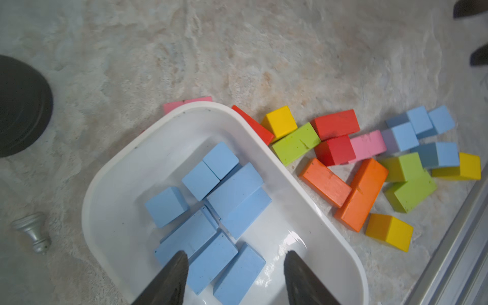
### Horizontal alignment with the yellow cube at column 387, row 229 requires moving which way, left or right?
Right

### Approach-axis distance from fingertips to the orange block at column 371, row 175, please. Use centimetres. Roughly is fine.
12 cm

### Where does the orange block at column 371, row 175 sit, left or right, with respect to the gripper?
Right

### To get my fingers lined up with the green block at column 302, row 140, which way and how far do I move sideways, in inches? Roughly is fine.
3 in right

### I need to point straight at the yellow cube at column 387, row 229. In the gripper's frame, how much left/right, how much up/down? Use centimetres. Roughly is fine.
18 cm right, then 7 cm down

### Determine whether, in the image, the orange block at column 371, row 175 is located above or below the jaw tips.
Above

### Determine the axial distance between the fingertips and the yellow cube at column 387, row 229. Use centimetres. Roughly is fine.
8 cm

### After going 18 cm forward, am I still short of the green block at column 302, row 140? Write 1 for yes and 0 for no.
0

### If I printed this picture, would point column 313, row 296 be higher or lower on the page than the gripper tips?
Lower

